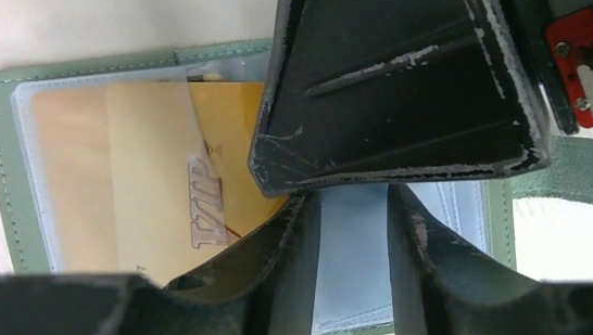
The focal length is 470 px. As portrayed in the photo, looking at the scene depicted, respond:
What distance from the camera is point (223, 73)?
14.5 cm

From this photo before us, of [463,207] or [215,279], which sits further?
[463,207]

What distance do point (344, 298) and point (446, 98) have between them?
0.10 m

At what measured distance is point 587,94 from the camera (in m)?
0.07

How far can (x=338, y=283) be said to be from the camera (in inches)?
6.23

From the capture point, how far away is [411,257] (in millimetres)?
88

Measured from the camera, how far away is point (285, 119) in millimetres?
110

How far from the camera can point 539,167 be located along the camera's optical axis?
7.4 cm

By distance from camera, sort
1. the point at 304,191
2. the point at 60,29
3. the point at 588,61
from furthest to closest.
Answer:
the point at 60,29 > the point at 304,191 > the point at 588,61

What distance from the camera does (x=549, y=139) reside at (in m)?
0.07

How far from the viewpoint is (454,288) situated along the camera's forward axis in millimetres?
66

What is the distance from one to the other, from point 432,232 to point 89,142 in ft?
0.35

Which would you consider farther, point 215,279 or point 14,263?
point 14,263

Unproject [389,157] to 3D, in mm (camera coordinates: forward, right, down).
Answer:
(94, 19, -2)

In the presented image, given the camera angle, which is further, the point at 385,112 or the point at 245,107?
the point at 245,107

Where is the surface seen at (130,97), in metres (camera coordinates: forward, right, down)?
(0.145, -0.049, -0.021)

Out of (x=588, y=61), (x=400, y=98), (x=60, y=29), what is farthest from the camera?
(x=60, y=29)

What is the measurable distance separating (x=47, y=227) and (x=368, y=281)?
10.5cm

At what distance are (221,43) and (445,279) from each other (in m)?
0.10

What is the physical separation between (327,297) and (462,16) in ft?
0.37

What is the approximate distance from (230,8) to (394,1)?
0.08 m

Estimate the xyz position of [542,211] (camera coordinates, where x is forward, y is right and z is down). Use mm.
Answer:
(152, 84, 16)

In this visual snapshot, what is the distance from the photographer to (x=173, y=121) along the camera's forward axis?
5.71 inches
